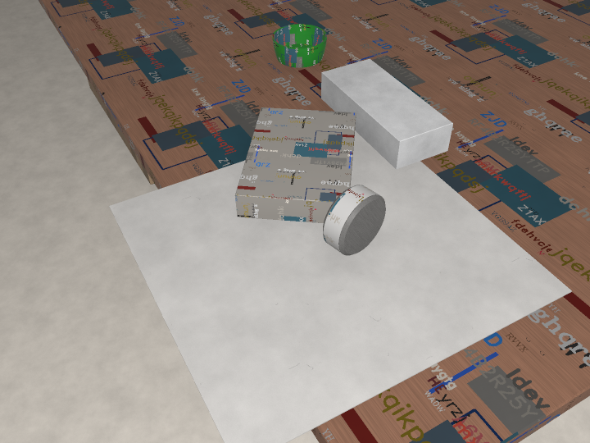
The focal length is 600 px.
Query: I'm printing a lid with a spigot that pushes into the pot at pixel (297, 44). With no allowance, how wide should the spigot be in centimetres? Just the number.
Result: 9.6
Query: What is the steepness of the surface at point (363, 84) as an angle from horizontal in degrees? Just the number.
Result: 0
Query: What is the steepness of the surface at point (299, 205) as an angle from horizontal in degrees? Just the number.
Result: 90
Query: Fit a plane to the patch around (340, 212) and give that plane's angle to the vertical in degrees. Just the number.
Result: 49
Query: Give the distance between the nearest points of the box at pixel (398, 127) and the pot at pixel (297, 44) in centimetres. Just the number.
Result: 10.3
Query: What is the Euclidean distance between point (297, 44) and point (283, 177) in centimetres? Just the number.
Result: 45.8
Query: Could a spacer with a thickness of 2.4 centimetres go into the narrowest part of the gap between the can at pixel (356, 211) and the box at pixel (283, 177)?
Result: no
